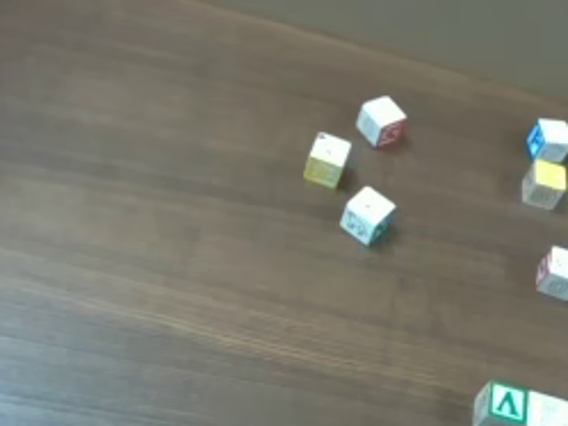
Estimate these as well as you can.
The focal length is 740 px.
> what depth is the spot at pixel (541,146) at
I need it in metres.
0.694 metres
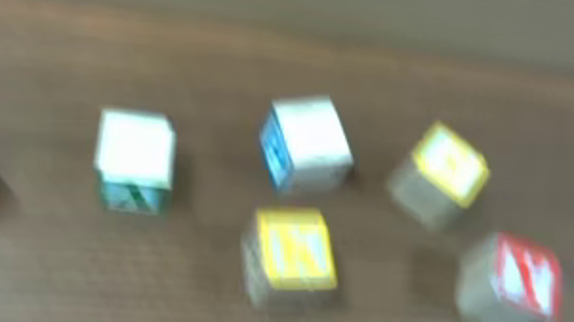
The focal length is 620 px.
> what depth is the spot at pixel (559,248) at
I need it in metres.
0.339 metres
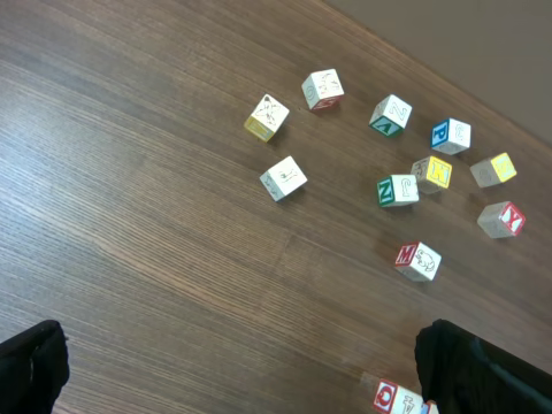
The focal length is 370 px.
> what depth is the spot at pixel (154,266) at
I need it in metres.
0.333 metres
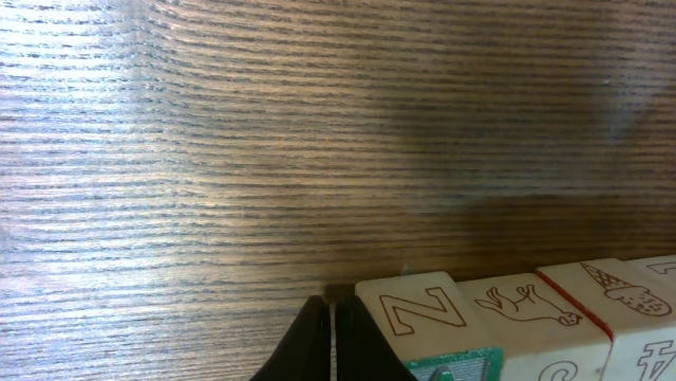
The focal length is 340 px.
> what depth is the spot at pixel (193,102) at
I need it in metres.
0.078 metres
